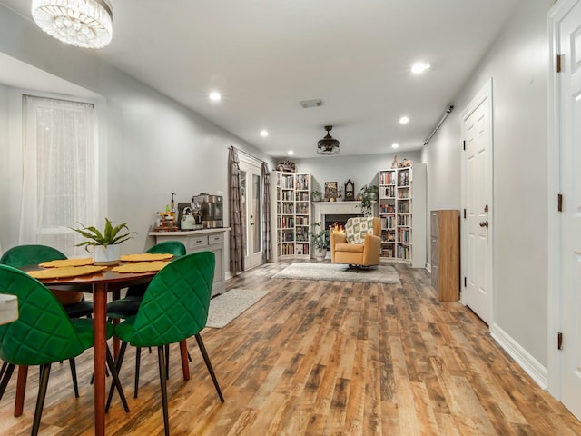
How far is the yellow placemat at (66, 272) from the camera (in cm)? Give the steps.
Edge pixels: (27, 274), (107, 267)
True span ≈ 40.4 cm
Span in pixels = √((107 - 27)² + (274 - 267)²) = 80 px
Focal length ≈ 320 px
Depth = focal length · true span / span in pixels = 320 · 40.4 / 80 = 161.6 cm
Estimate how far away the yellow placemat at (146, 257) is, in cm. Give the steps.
Edge pixels: (120, 258), (173, 256)
True span ≈ 35.1 cm
Span in pixels = √((173 - 120)² + (258 - 256)²) = 53 px
Depth = focal length · true span / span in pixels = 320 · 35.1 / 53 = 211.9 cm
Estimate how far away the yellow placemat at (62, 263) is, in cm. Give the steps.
Edge pixels: (38, 264), (92, 261)
True span ≈ 32.4 cm
Span in pixels = √((92 - 38)² + (264 - 261)²) = 54 px
Depth = focal length · true span / span in pixels = 320 · 32.4 / 54 = 192.0 cm
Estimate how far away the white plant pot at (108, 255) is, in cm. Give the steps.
Edge pixels: (92, 254), (120, 254)
True span ≈ 16.1 cm
Span in pixels = 120 - 92 = 28 px
Depth = focal length · true span / span in pixels = 320 · 16.1 / 28 = 184.0 cm
